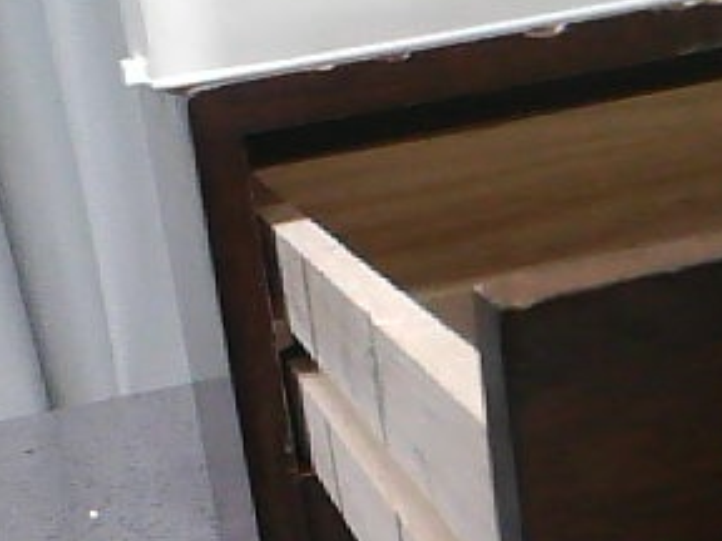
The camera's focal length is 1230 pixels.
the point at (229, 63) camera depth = 28.6 centimeters
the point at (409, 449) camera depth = 19.9 centimeters
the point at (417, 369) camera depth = 18.5 centimeters
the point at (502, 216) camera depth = 37.7 centimeters
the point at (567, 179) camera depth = 37.8 centimeters
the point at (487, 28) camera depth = 29.4 centimeters
